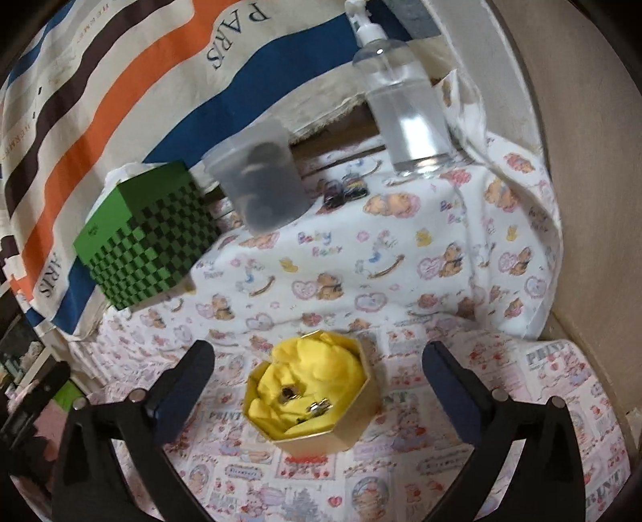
Query: So which is further, pixel <211, 392> or pixel <301, 455>?
Result: Pixel <211, 392>.
Query: Which is at a greater distance from the camera, pixel <452, 293> or pixel <475, 175>?
Result: Pixel <452, 293>.
Query: Verify: pixel <487, 351> has smaller depth from the camera than pixel <186, 404>.
Result: No.
Query: At what distance from the camera does pixel <408, 312> appear?
Result: 25.9 centimeters.
Query: Any idea how far pixel <452, 293> is from pixel <475, 175>?
Result: 12.7 centimeters.
Query: Give the 3D distance separating pixel <301, 455> and pixel <408, 312>.
Result: 18.4 centimeters.
